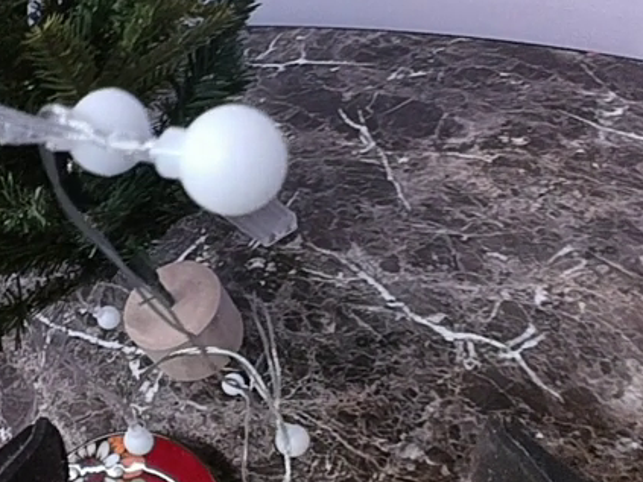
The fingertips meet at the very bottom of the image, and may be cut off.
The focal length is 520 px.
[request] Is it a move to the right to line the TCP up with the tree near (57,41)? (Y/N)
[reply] N.
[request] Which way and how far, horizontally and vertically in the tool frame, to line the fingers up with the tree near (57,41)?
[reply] Left: 2.9 in, up: 2.5 in.
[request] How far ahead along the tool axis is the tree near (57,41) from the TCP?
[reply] 4.2 in.
